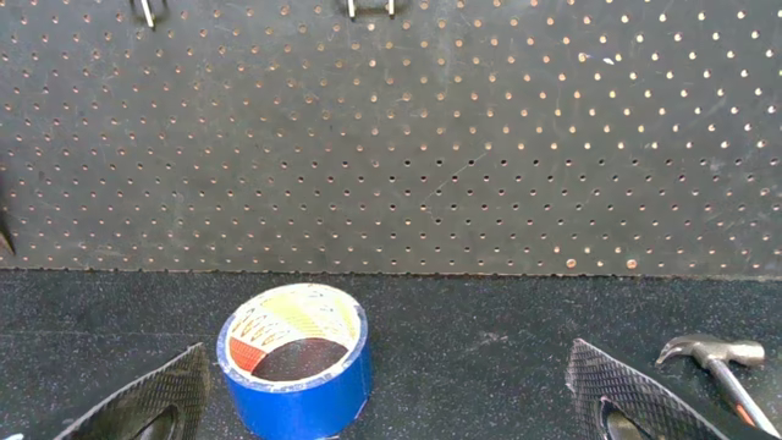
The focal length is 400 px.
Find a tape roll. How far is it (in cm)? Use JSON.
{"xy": [291, 341], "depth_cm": 30.3}
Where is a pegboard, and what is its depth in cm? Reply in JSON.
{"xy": [501, 136], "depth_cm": 31.6}
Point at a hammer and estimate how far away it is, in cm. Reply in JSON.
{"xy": [712, 350], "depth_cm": 26.1}
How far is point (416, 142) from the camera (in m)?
0.323
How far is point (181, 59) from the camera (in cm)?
31.4
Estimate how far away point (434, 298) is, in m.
0.338
